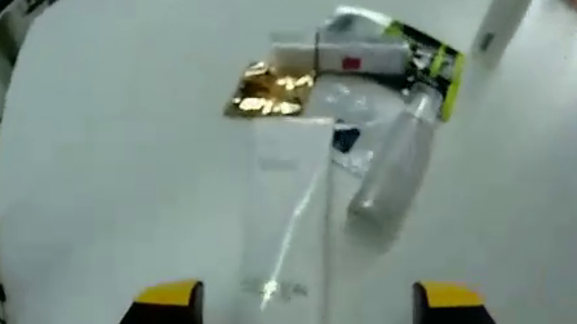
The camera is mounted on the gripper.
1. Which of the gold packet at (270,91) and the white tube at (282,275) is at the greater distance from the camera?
the gold packet
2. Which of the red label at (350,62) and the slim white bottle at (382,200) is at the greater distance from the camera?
the red label
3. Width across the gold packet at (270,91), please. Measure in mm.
roughly 64 millimetres
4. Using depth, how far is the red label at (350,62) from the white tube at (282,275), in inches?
roughly 7.0 inches
